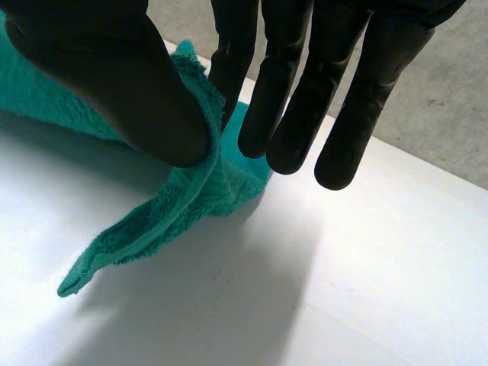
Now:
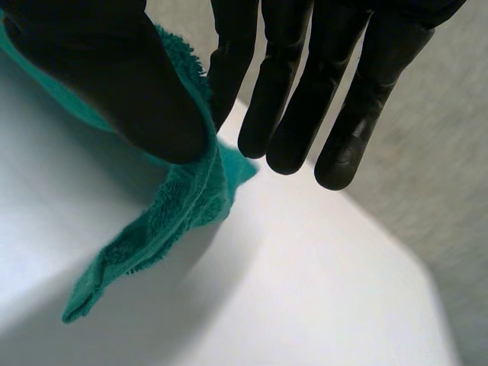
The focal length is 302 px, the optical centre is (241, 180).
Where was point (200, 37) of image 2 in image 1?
[208, 34]
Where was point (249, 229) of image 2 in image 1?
[329, 192]
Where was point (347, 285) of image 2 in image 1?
[450, 230]
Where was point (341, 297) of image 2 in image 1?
[451, 243]
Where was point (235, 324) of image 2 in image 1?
[360, 285]
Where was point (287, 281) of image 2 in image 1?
[390, 235]
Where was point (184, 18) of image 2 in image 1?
[187, 21]
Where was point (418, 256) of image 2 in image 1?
out of view
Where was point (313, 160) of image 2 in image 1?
hidden
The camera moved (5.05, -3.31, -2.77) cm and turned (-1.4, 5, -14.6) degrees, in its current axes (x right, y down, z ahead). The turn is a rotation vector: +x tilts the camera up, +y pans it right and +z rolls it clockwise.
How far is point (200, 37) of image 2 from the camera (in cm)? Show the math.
In image 1: (208, 34)
Lens distortion: small
Corrected for the turn = (208, 34) rotated by (1.4, -5, 14.6) degrees = (221, 17)
Disparity in x = 221 - 200 = 21 px
Pixels from centre = 221 - 241 = -20 px
Depth = (focal length * move right - pixels from centre * move ahead) / disparity = (302 * 5.05 - (-20) * (-2.77)) / 21 = (1525.1 - 55.4) / 21 = 1469.7 / 21 = 70.0 cm
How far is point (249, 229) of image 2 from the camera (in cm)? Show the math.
In image 1: (329, 192)
Lens distortion: small
Corrected for the turn = (329, 192) rotated by (1.4, -5, 14.6) degrees = (296, 203)
Disparity in x = 296 - 249 = 47 px
Pixels from centre = 296 - 241 = 55 px
Depth = (focal length * move right - pixels from centre * move ahead) / disparity = (302 * 5.05 - 55 * (-2.77)) / 47 = (1525.1 - (-152.35)) / 47 = 1677.45 / 47 = 35.7 cm
